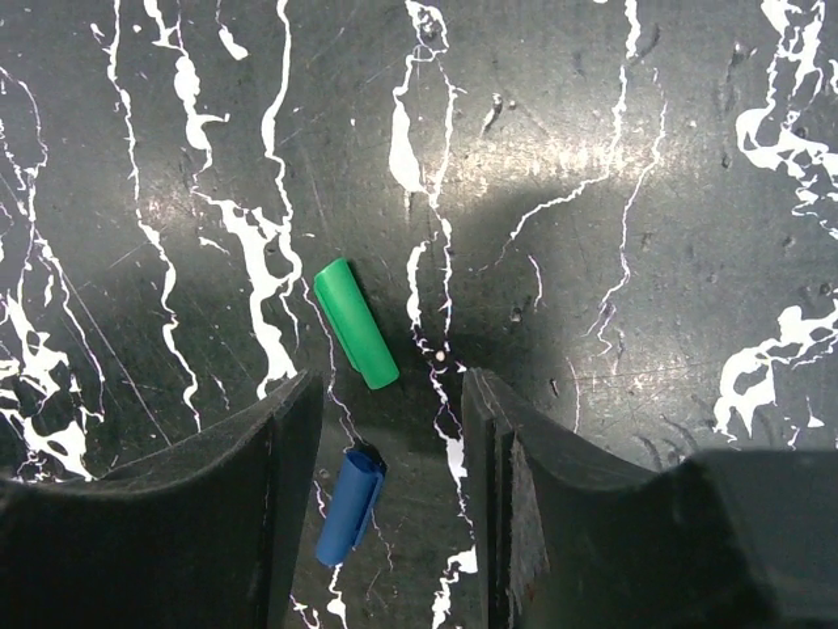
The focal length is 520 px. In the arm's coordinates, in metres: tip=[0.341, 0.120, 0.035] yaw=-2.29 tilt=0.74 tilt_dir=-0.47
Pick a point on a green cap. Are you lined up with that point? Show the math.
Green cap: at (355, 341)
Going straight down, the gripper lands at: (407, 359)
Offset right in the image ≈ -0.014 m
Offset up in the image ≈ 0.007 m
Image right, in the arm's axes = (cos(yaw), sin(yaw)) = (cos(-2.29), sin(-2.29)) = (-0.659, -0.752)
Image up, in the arm's axes = (-sin(yaw), cos(yaw)) = (0.752, -0.659)
Move = offset right × image right + offset up × image up = -0.014 × (-0.659, -0.752) + 0.007 × (0.752, -0.659) = (0.014, 0.006) m
Target = tip + move = (0.341, 0.120) + (0.014, 0.006) = (0.355, 0.126) m
Distance to move = √(0.014² + 0.006²) = 0.015 m
Lined up (within 0.02 m)? 0.015 < 0.02, so yes
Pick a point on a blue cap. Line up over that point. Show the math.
Blue cap: at (351, 505)
Going straight down, the gripper lands at: (407, 359)
Offset right in the image ≈ -0.017 m
Offset up in the image ≈ -0.050 m
Image right, in the arm's axes = (cos(yaw), sin(yaw)) = (cos(-2.29), sin(-2.29)) = (-0.659, -0.752)
Image up, in the arm's axes = (-sin(yaw), cos(yaw)) = (0.752, -0.659)
Move = offset right × image right + offset up × image up = -0.017 × (-0.659, -0.752) + (-0.050) × (0.752, -0.659) = (-0.026, 0.046) m
Target = tip + move = (0.341, 0.120) + (-0.026, 0.046) = (0.315, 0.166) m
Distance to move = √((-0.026)² + 0.046²) = 0.053 m
Lined up before moving (within 0.02 m)? 0.053 ≥ 0.02, so no
